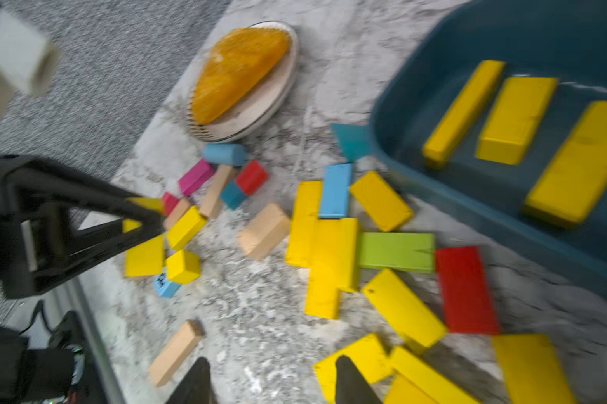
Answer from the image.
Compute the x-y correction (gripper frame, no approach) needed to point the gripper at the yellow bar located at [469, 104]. Move 169 millimetres to the right and 75 millimetres up.
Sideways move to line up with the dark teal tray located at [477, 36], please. Approximately 181 millimetres to the right.
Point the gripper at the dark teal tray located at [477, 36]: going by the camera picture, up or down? Move up in the image.
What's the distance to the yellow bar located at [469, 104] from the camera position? The depth is 225 millimetres.
